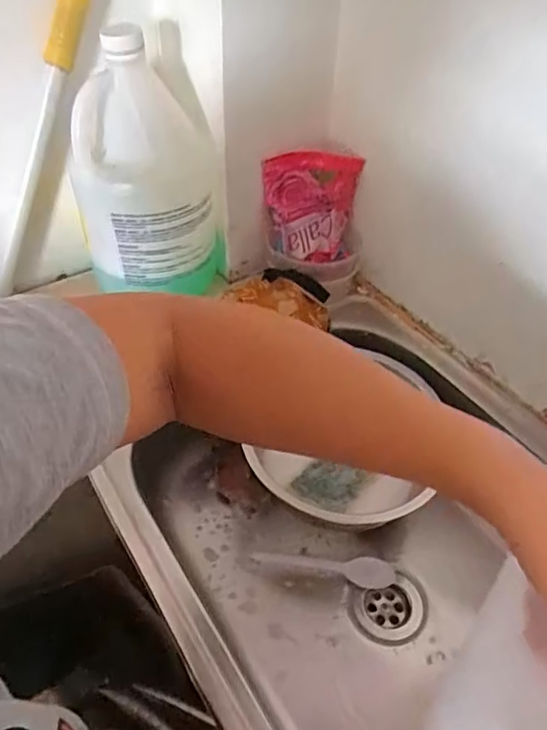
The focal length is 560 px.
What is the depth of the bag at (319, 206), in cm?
63.8
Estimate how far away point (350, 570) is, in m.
0.569
